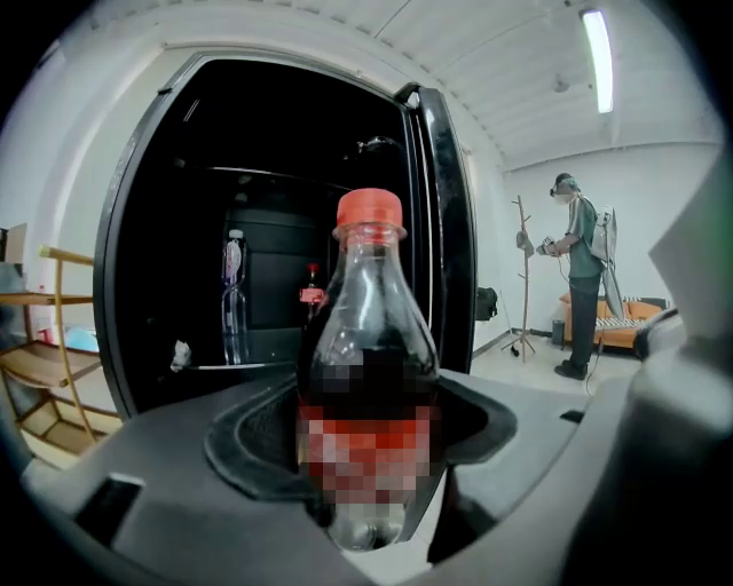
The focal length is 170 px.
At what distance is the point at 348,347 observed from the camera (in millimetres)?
80

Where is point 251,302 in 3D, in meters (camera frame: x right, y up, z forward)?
(-0.279, -0.030, 0.377)

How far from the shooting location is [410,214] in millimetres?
210

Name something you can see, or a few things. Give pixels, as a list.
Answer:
- water bottle (235, 292)
- person (583, 276)
- soda bottle (369, 379)

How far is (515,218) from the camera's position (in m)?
2.243

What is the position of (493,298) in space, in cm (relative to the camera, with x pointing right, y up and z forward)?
(127.3, -7.7, 150.0)

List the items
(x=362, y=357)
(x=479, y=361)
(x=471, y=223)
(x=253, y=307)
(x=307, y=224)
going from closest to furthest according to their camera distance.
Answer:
(x=362, y=357) < (x=471, y=223) < (x=253, y=307) < (x=307, y=224) < (x=479, y=361)

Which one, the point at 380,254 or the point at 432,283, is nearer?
the point at 380,254

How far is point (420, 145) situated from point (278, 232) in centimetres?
37.4

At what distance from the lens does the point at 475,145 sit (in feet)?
5.839

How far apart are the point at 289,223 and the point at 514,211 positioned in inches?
137.20

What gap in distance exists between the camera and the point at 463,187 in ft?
0.584

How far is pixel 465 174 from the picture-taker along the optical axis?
7.09 inches

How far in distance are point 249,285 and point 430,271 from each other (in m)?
0.400

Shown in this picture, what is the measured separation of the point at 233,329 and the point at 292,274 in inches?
7.78

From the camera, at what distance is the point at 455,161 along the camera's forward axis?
17.8 cm

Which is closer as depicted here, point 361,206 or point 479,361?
point 361,206

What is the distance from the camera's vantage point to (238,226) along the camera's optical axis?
13.79 inches
